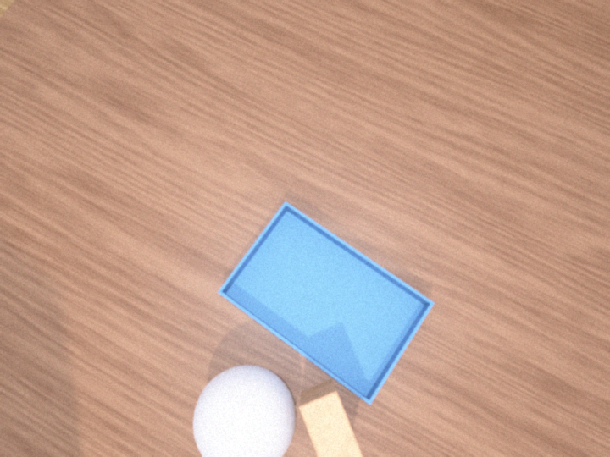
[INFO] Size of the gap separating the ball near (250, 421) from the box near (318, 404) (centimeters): 0.4
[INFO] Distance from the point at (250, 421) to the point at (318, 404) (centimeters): 3.5
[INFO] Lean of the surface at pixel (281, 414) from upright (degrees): 38
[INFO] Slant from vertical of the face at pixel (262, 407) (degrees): 56
